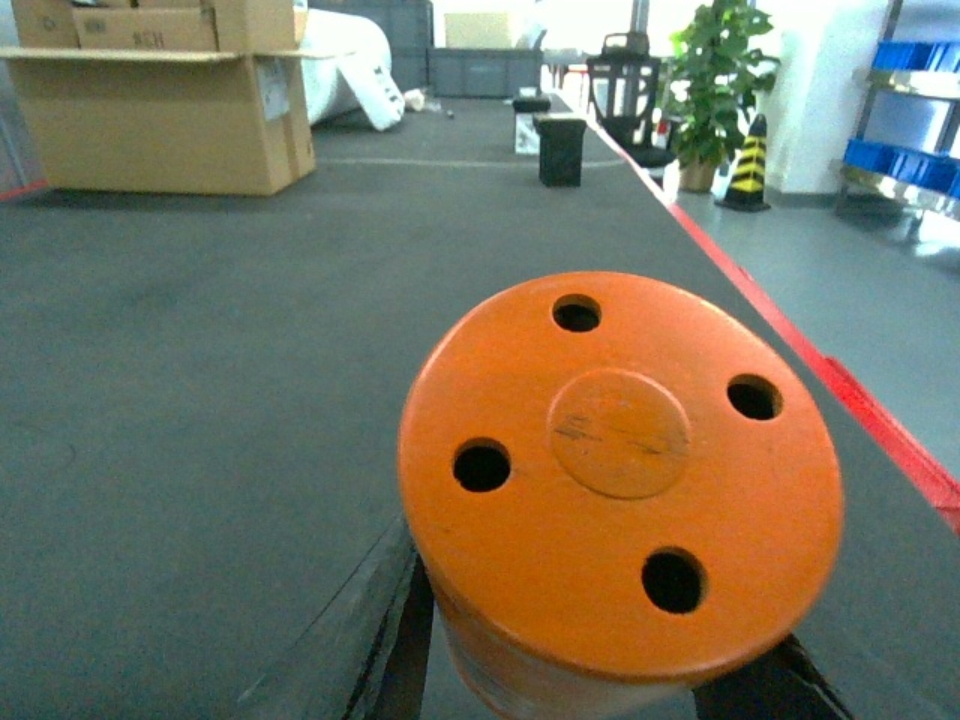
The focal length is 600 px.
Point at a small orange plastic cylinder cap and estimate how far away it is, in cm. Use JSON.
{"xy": [621, 491], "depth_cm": 6.3}
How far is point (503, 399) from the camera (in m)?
0.066
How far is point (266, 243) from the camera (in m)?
0.924
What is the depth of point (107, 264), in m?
0.837
